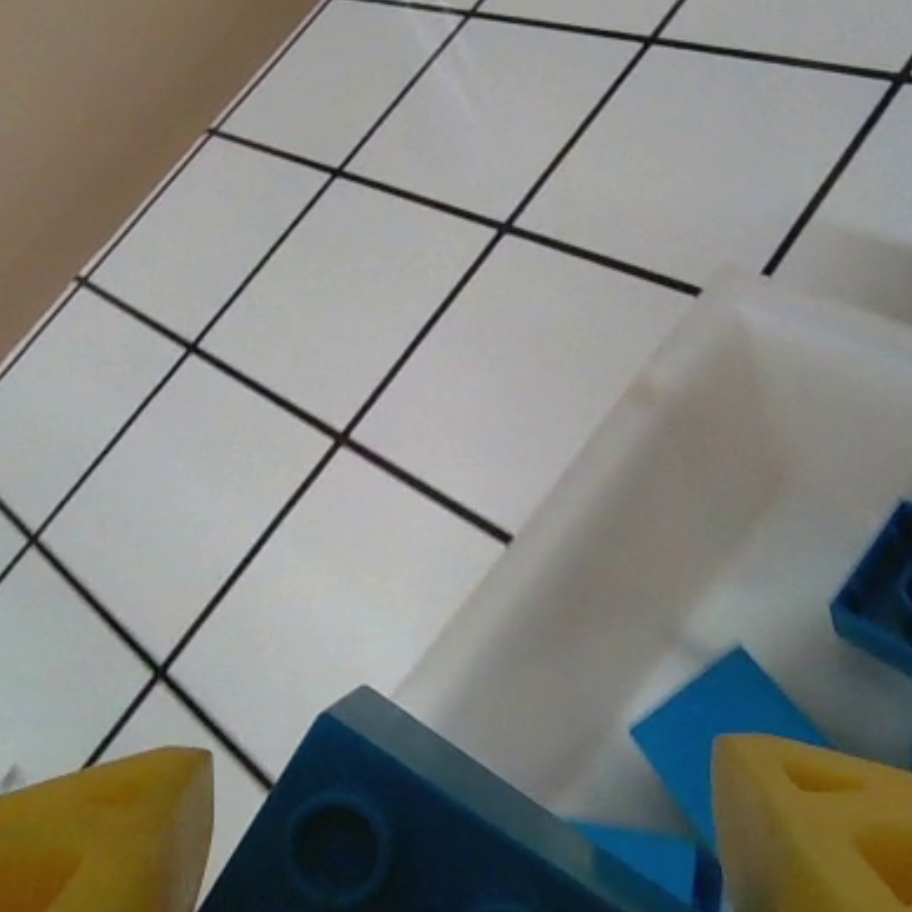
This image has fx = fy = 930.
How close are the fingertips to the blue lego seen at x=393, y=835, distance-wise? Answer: 0.4 inches.
